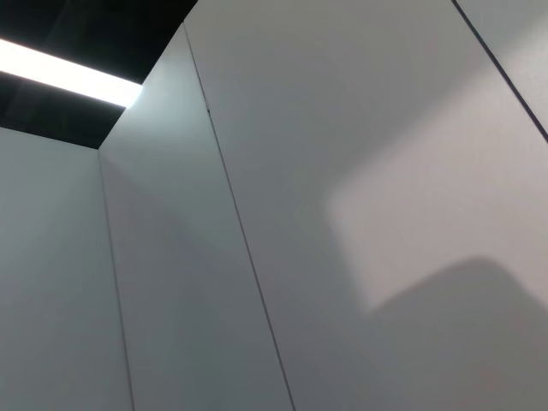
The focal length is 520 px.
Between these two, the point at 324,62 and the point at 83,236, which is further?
the point at 83,236

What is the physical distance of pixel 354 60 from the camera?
0.630 m

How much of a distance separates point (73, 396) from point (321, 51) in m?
0.701

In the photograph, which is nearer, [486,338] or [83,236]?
[486,338]

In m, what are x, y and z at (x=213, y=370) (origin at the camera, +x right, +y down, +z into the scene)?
(-0.100, 0.247, 0.786)

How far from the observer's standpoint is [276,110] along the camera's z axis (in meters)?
0.731

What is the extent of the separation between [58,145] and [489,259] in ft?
3.068

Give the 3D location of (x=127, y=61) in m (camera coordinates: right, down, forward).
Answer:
(-0.888, -0.847, 3.039)

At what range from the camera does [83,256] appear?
103.5 centimetres

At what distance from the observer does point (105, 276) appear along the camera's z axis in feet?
3.435

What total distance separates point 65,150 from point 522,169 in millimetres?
948

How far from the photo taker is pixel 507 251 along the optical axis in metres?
0.470

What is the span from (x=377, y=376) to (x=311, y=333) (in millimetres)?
106

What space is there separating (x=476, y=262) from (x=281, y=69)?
1.275 feet

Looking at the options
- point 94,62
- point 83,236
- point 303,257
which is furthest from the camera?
point 94,62

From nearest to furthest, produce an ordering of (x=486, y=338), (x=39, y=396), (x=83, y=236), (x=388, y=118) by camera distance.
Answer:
(x=486, y=338)
(x=388, y=118)
(x=39, y=396)
(x=83, y=236)

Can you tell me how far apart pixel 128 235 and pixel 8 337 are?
10.94 inches

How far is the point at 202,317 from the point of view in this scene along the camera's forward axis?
2.700ft

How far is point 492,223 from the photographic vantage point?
0.483m

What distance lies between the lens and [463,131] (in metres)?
0.513

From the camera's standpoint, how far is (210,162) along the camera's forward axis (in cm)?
84.7

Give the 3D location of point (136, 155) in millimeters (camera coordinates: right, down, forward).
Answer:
(-289, -103, 1048)

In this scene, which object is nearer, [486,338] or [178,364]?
[486,338]
